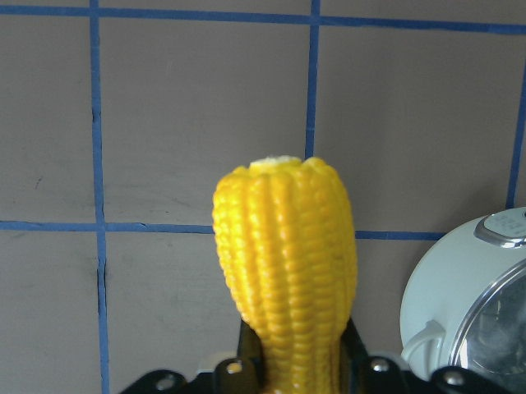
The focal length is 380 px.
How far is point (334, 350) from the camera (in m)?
0.137
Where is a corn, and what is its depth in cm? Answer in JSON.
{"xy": [283, 229], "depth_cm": 12.4}
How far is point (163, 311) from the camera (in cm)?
46.1
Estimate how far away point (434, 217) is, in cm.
44.7
